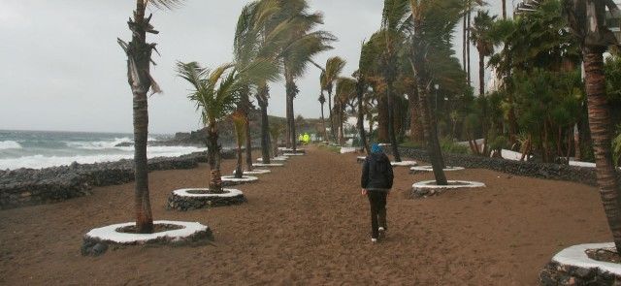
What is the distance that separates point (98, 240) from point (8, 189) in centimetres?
630

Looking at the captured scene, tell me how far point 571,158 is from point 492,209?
7204mm

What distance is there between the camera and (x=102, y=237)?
705 cm

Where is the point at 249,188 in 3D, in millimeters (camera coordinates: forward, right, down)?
(14820, -1658, 1247)

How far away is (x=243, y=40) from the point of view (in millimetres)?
13445

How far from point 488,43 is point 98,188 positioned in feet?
63.5

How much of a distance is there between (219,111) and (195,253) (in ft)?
15.5

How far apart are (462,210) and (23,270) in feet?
22.7

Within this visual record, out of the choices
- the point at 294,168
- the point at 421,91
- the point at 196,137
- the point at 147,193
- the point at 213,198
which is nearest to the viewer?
the point at 147,193

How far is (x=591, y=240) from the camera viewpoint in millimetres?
6547

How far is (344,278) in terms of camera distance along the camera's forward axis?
571 centimetres

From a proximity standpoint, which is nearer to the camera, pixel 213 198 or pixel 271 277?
pixel 271 277

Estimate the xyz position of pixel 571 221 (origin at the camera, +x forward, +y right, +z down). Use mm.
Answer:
(7727, 3727, 1120)

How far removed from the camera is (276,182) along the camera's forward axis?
16.4 m

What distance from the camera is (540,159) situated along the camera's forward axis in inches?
603

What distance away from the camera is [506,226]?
797 cm

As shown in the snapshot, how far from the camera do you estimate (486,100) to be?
20.1 m

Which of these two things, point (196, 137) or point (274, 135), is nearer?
point (274, 135)

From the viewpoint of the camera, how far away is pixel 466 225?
8.39m

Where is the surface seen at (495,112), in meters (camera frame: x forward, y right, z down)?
(19.64, 6.70, -1.09)

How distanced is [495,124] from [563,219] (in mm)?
13289

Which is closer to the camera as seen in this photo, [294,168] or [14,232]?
[14,232]

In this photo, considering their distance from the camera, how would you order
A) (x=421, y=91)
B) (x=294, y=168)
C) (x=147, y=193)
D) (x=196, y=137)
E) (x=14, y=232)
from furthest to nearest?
(x=196, y=137) > (x=294, y=168) > (x=421, y=91) > (x=14, y=232) > (x=147, y=193)
